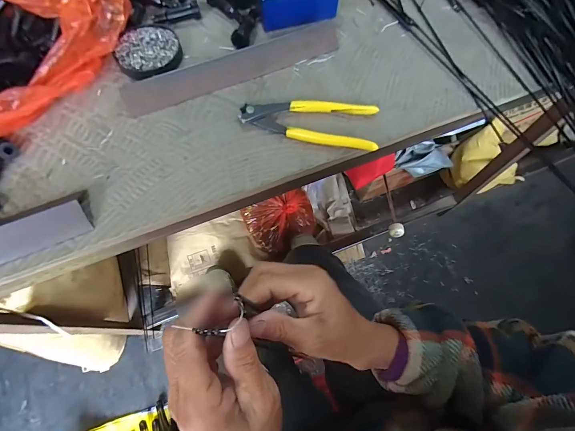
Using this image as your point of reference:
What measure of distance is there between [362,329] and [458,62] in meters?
0.392

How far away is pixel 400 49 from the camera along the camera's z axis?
435 millimetres

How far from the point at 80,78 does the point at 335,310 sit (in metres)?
0.407

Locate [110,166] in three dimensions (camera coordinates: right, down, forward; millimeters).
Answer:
(-201, -55, 357)

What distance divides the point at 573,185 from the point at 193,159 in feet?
4.698

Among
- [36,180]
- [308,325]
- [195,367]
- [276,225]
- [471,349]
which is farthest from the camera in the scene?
[276,225]

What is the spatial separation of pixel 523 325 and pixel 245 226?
855 millimetres

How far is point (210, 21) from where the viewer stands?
1.493 feet

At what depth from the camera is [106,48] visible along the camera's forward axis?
39.6 centimetres

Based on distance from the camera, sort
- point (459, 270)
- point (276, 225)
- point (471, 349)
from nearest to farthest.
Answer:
point (471, 349) → point (276, 225) → point (459, 270)

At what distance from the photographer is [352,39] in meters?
0.440

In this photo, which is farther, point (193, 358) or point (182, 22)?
point (182, 22)

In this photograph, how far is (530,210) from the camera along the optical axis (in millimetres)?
1176

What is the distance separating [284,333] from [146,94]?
1.069 feet

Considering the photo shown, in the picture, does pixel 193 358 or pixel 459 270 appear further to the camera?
pixel 459 270

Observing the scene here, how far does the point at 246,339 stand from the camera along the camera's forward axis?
187 millimetres

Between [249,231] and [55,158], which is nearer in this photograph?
[55,158]

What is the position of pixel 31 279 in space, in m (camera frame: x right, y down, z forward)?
(-0.293, 0.073, 0.357)

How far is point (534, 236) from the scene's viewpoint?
3.842 feet

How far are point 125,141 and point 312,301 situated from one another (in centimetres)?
29.2

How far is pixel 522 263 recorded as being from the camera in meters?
1.143

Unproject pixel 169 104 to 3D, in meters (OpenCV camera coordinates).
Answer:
(-0.146, -0.138, 0.390)

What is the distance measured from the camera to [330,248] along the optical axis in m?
1.076
